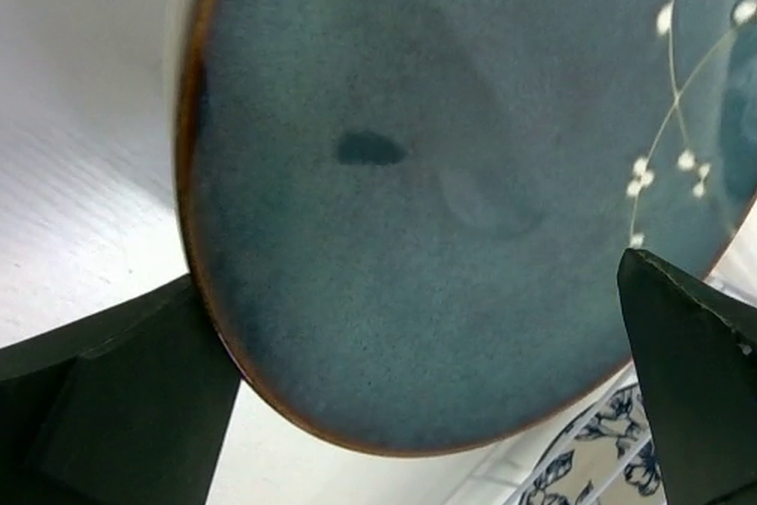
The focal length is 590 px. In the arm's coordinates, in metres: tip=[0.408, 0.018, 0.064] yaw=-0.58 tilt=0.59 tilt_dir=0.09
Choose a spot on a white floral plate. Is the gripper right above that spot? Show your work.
White floral plate: at (582, 468)
Spot straight below the gripper: (359, 167)
Gap right in the picture ≈ 0.095 m
Gap up in the picture ≈ -0.190 m
Picture right, in the arm's axes = (cos(yaw), sin(yaw)) = (cos(-0.58), sin(-0.58)) = (0.836, -0.548)
Picture up, in the arm's axes = (-sin(yaw), cos(yaw)) = (0.548, 0.836)
Move = gap right × picture right + gap up × picture up = 0.095 × (0.836, -0.548) + (-0.190) × (0.548, 0.836) = (-0.025, -0.211) m
Target = tip + move = (0.408, 0.018) + (-0.025, -0.211) = (0.383, -0.193) m
Length of the move = √((-0.025)² + (-0.211)²) = 0.212 m
Lined up (within 0.02 m)? 0.212 ≥ 0.02, so no
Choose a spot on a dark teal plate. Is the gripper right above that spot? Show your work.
Dark teal plate: at (428, 317)
Spot straight below the gripper: (359, 167)
Gap right in the picture ≈ -0.001 m
Gap up in the picture ≈ -0.022 m
Picture right, in the arm's axes = (cos(yaw), sin(yaw)) = (cos(-0.58), sin(-0.58)) = (0.836, -0.548)
Picture up, in the arm's axes = (-sin(yaw), cos(yaw)) = (0.548, 0.836)
Move = gap right × picture right + gap up × picture up = -0.001 × (0.836, -0.548) + (-0.022) × (0.548, 0.836) = (-0.013, -0.018) m
Target = tip + move = (0.408, 0.018) + (-0.013, -0.018) = (0.395, 0.000) m
Length of the move = √((-0.013)² + (-0.018)²) = 0.022 m
Lined up (within 0.02 m)? 0.022 ≥ 0.02, so no
